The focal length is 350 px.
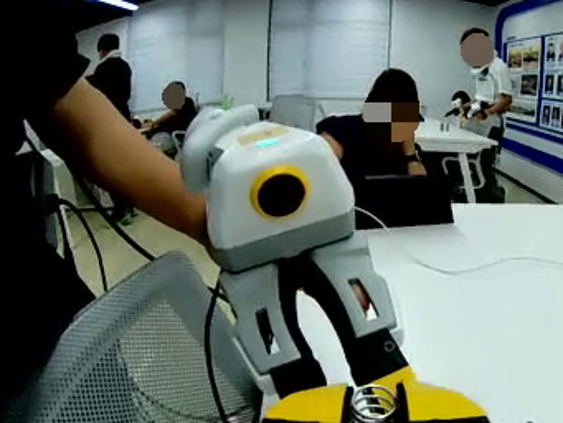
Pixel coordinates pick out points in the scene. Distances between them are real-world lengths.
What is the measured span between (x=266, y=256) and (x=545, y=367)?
34.8cm

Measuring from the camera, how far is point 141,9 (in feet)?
14.570

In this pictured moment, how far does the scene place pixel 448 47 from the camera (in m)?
4.000

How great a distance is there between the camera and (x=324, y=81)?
14.611 feet

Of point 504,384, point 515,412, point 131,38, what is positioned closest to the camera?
point 515,412

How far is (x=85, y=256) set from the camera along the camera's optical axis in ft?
8.626

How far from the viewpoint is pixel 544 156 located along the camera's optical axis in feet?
9.471

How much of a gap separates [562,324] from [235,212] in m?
0.451

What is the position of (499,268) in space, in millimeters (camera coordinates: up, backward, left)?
(-98, -499, -364)

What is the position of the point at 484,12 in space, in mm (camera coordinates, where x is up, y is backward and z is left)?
(2923, -3732, -2658)

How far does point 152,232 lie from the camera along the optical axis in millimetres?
2975

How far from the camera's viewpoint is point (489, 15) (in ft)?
12.237

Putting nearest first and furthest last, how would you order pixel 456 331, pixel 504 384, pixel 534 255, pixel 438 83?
pixel 504 384, pixel 456 331, pixel 534 255, pixel 438 83

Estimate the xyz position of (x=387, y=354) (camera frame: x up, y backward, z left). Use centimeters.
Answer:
(-6.6, -14.5, -4.6)

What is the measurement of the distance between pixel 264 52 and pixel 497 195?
138.96 inches

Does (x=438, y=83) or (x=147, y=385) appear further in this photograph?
(x=438, y=83)

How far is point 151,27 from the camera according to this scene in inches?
177.44

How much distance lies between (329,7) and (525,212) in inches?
172.73

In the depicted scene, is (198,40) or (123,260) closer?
(123,260)

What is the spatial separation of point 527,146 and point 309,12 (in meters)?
3.320

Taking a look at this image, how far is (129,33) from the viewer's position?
4.578 m

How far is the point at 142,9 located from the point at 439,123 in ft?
15.190

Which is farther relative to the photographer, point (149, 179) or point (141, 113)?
point (141, 113)
